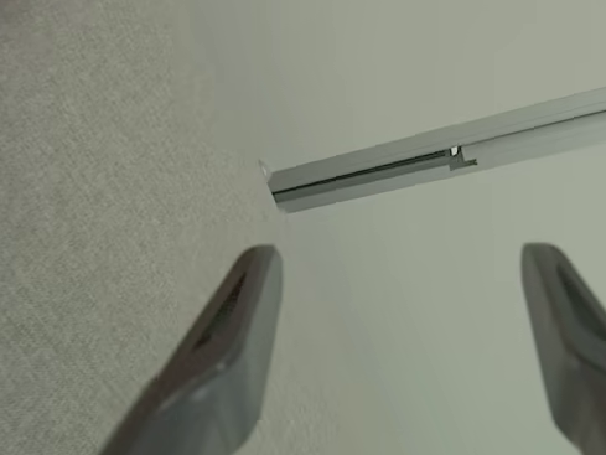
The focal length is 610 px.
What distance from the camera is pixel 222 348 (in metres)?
0.09

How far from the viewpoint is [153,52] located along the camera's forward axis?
324mm

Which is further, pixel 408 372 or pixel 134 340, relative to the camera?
pixel 408 372

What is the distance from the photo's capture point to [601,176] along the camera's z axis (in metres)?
0.73

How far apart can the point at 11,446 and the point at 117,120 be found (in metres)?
0.14

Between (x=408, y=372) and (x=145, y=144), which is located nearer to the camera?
(x=145, y=144)

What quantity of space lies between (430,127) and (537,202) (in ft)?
0.58

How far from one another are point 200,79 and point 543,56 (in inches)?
18.14

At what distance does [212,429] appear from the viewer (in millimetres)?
79

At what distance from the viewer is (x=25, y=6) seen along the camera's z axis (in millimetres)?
237

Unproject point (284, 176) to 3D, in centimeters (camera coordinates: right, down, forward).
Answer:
(-2.1, -6.9, 81.9)

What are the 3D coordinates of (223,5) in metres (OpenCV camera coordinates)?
(-0.087, -0.255, 0.714)

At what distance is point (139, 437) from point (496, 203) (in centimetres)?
75.8

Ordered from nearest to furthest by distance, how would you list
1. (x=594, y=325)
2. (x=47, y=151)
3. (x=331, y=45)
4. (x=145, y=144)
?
(x=594, y=325) < (x=47, y=151) < (x=145, y=144) < (x=331, y=45)

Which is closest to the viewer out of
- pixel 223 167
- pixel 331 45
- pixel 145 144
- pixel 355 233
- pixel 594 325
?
pixel 594 325

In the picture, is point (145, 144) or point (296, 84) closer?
point (145, 144)

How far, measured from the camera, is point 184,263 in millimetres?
293

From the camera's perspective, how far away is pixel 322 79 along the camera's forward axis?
738mm

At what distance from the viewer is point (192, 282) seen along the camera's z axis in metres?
0.29

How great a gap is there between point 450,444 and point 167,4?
87.4 centimetres

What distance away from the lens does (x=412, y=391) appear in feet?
3.16

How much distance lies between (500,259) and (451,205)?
11.0cm

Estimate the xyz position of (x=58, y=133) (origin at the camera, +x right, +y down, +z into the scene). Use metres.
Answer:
(-0.086, -0.034, 0.236)
